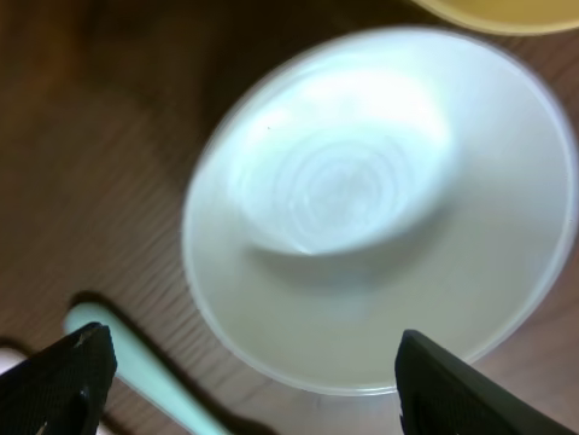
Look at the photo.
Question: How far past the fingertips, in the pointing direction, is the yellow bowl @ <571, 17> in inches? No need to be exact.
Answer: ~2 inches

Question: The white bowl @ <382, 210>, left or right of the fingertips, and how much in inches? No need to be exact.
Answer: 2 inches to the right

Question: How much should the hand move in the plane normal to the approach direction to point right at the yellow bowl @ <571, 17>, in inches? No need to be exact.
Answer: 3 inches to the right, then 3 inches up

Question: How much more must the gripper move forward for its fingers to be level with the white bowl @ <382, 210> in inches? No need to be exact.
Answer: ~3 inches

